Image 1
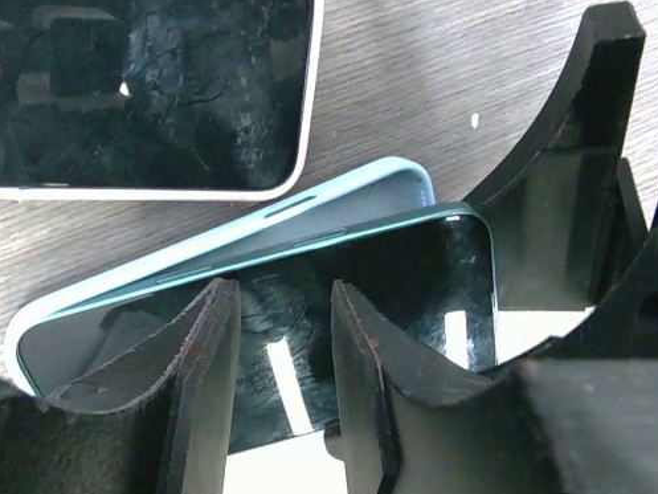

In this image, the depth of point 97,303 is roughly 15.0 cm.
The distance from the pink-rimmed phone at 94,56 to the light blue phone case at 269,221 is 7.3 cm.
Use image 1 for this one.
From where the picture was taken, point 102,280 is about 15.8 cm away.
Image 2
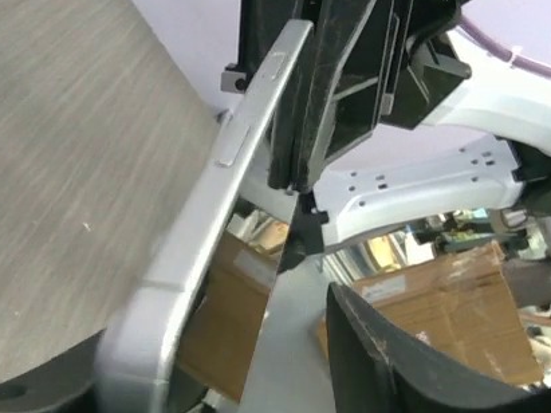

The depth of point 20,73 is 44.8 cm.
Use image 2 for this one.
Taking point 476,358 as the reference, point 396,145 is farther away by 15.4 cm.
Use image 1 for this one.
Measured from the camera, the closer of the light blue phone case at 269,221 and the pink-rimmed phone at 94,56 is the pink-rimmed phone.
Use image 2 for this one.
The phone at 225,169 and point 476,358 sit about 67.2 cm from each other.
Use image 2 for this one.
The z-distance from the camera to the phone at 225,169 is 9.2 cm.
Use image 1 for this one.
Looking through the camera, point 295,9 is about 15.0 cm away.
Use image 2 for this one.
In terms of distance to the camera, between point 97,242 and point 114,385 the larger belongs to point 97,242.
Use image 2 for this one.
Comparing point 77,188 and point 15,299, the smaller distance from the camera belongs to point 15,299.
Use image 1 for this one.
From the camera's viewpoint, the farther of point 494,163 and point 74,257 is point 494,163.
